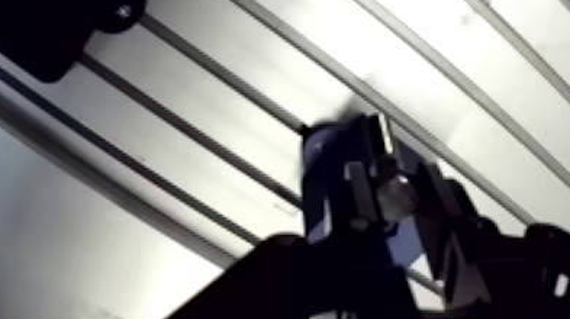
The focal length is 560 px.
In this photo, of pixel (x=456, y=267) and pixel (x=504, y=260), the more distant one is pixel (x=456, y=267).
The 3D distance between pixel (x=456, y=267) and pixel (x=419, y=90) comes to 26.6 centimetres.
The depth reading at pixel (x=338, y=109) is 39.2 centimetres.
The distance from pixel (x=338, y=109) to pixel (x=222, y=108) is 8.2 centimetres.
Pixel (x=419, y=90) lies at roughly 38.5 centimetres from the camera.
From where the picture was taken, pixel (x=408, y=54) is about 37.4 centimetres away.
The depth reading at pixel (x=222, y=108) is 39.1 centimetres.
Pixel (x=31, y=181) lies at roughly 40.2 centimetres from the camera.
